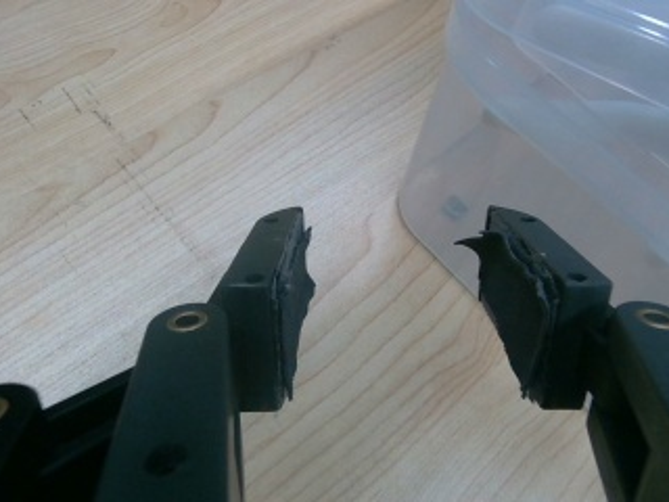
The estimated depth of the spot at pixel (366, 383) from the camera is 0.177 metres.
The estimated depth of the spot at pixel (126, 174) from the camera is 0.207 metres.
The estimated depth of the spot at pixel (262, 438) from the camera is 0.166 metres.
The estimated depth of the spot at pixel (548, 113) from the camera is 0.113 metres.
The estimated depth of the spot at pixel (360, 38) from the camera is 0.259 metres.
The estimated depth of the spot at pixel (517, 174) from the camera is 0.137 metres.
